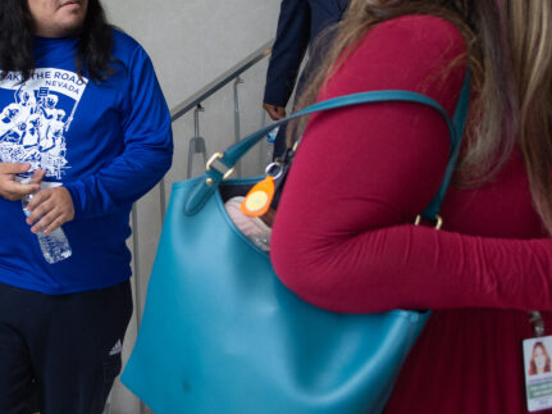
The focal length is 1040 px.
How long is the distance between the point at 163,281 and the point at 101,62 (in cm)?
146

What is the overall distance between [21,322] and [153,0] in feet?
5.76

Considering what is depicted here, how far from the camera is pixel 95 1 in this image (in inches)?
104

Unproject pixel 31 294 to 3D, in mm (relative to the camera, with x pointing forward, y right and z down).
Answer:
(2571, -610, 218)

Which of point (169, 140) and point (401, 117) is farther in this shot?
point (169, 140)

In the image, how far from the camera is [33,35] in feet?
8.39

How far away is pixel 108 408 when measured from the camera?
12.7 ft

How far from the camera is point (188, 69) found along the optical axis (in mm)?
4102

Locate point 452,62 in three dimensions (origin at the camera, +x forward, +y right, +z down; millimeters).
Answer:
(1024, 166, -139)

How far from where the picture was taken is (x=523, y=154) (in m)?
1.12

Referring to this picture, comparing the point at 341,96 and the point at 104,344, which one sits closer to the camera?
the point at 341,96

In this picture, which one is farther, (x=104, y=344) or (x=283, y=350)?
(x=104, y=344)

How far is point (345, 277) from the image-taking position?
0.99m

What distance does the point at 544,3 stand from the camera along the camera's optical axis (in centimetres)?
109

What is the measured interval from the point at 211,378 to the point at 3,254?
1.60 metres

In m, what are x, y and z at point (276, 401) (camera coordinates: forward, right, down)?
(1.07, 0.00, 0.19)

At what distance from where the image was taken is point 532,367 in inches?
47.8

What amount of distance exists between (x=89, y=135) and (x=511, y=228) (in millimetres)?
1556

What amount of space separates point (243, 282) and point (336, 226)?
0.48ft

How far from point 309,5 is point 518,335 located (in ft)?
8.66

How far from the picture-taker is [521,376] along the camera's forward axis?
4.03 ft
